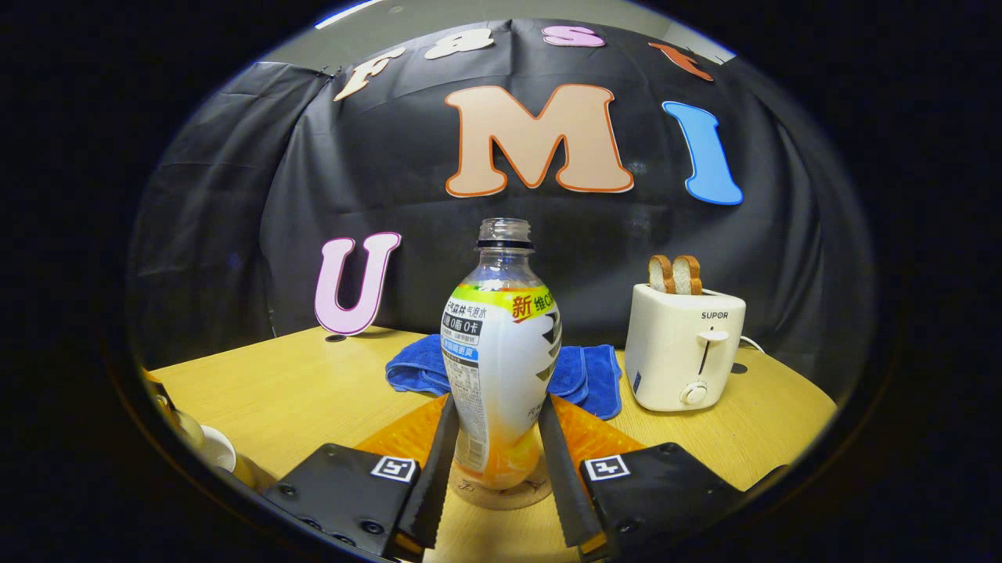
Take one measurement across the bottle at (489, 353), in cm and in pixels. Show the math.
Physical size: about 5.0 cm
Endpoints: (443, 353), (557, 353)
Size in the image = 557 - 443 = 114 px
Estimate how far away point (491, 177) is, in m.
0.470
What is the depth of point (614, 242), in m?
0.434
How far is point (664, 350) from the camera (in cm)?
22.5
